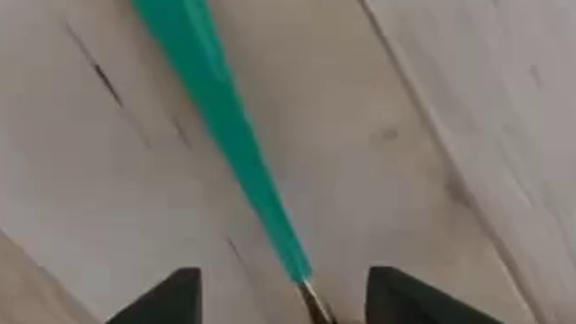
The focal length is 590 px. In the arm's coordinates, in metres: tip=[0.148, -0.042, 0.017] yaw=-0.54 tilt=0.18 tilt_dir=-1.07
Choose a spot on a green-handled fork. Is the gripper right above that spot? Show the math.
Green-handled fork: at (188, 62)
Going straight down, the gripper lands at: (252, 209)
Error right in the image ≈ -0.014 m
Error up in the image ≈ 0.036 m
Image right, in the arm's axes = (cos(yaw), sin(yaw)) = (cos(-0.54), sin(-0.54)) = (0.858, -0.514)
Image up, in the arm's axes = (-sin(yaw), cos(yaw)) = (0.514, 0.858)
Move = error right × image right + error up × image up = -0.014 × (0.858, -0.514) + 0.036 × (0.514, 0.858) = (0.006, 0.038) m
New position = tip + move = (0.148, -0.042) + (0.006, 0.038) = (0.154, -0.004) m
Length of the move = √(0.006² + 0.038²) = 0.038 m
Lined up (within 0.02 m)? 0.038 ≥ 0.02, so no
